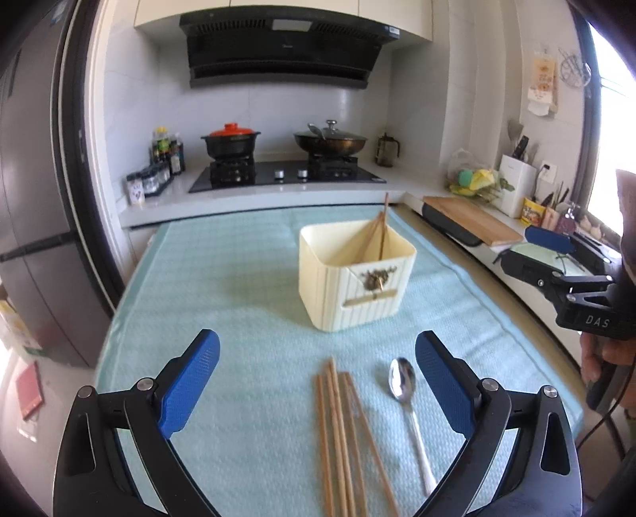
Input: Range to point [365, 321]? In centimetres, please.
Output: 38.7 centimeters
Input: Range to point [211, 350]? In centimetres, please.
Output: 10.4 centimeters
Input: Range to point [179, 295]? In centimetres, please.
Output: 41.6 centimeters
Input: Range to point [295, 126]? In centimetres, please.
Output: 112.5 centimeters
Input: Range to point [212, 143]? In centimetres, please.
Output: 80.3 centimeters
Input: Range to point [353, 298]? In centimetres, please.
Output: 34.3 centimeters
